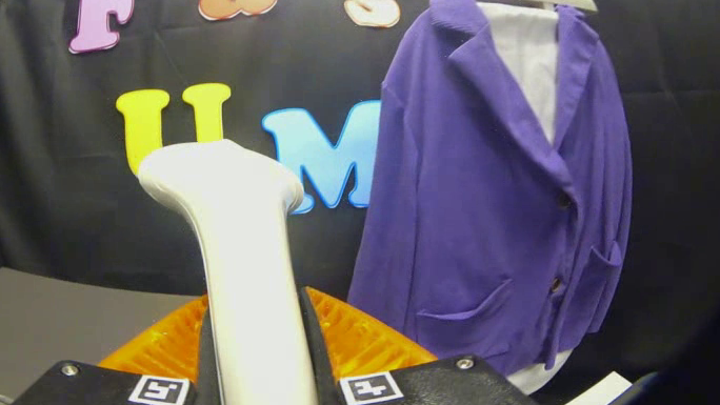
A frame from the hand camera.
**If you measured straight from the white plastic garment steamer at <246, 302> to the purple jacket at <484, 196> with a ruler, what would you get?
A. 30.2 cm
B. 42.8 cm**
A

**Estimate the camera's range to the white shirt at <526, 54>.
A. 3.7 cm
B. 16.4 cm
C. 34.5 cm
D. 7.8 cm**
C

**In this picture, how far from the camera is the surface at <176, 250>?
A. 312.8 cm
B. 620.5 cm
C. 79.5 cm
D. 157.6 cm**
C

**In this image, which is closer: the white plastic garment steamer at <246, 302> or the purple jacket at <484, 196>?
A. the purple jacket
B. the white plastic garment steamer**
B

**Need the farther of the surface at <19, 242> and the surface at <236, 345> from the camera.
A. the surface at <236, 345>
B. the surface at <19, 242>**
B

